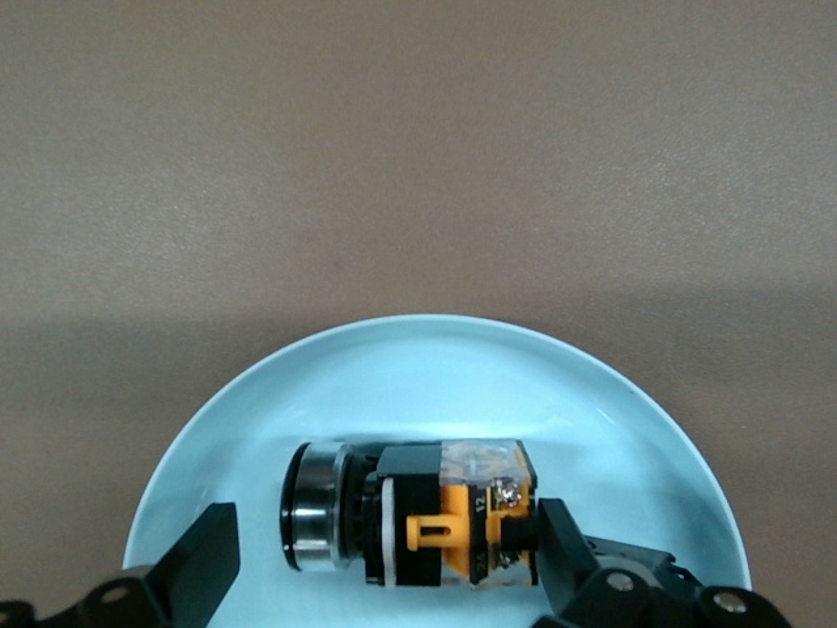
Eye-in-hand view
Find the light blue plate and give the pixel. Write "NOT_FOUND" for anything that's not in the picture. -> [432, 373]
Test item: indicate whether the orange switch at [432, 526] is located left or right of the gripper. Write "NOT_FOUND" for anything that's not in the picture. -> Right.
